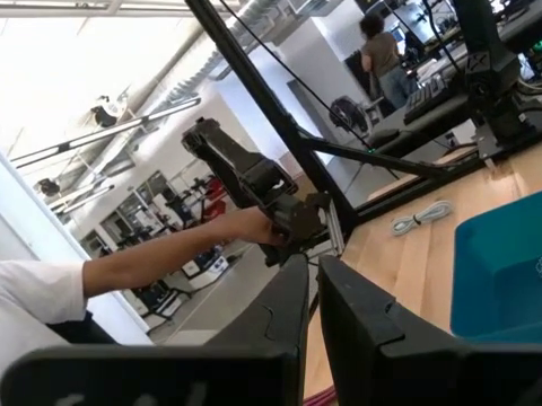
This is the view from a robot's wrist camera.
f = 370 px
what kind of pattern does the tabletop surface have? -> it has a light wood grain with strips running along it.
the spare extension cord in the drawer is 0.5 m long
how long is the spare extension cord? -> the spare extension cord is 0.5 m long.
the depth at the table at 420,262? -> 53.0 cm
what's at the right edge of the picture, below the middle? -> a teal plastic bin
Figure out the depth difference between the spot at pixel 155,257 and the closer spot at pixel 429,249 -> 11.2 cm
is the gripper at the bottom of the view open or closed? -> it looks closed, or very nearly so, with the two fingers almost touching.
